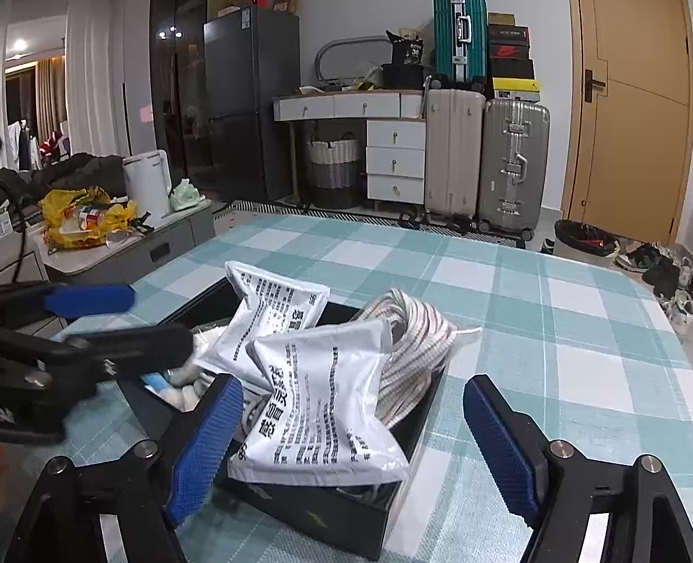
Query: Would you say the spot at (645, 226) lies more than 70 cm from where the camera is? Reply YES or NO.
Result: YES
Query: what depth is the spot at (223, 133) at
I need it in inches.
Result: 86.9
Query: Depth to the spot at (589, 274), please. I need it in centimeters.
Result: 41.0
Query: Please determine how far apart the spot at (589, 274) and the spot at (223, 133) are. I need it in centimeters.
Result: 242.2
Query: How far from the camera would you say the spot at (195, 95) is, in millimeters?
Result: 2274
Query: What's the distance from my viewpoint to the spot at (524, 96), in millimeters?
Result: 1436
